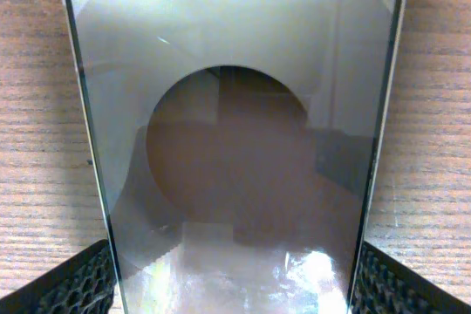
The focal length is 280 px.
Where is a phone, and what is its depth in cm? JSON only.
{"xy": [235, 87], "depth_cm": 7.7}
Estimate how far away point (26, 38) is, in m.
0.076
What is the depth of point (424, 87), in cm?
7.7
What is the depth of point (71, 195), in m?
0.092
